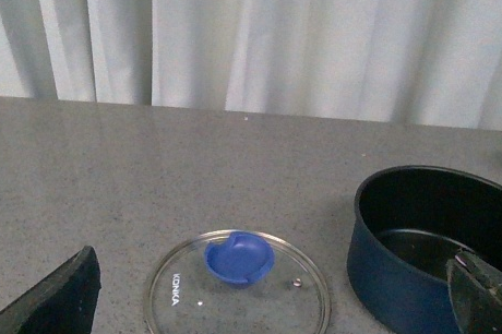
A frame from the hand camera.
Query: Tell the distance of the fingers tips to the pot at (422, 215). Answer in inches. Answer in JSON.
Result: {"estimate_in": 16.4}
